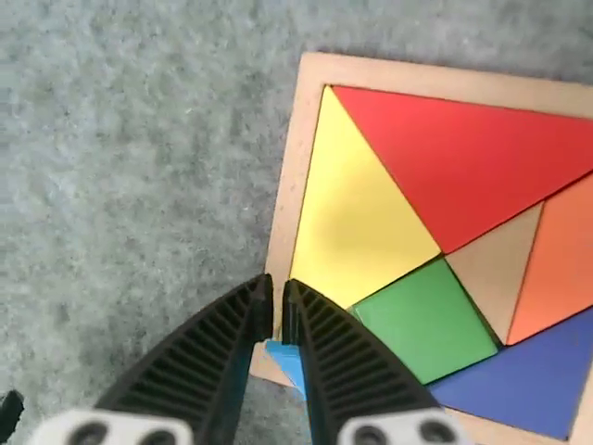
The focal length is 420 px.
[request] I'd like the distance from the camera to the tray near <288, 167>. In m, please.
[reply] 0.163 meters
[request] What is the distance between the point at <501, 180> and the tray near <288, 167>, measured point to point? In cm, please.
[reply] 7.5 centimeters
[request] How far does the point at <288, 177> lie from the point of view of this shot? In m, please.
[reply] 0.163 meters
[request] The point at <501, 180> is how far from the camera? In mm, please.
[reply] 139 millimeters
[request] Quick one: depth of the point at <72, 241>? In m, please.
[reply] 0.209 meters
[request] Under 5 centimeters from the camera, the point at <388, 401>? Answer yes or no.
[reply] No
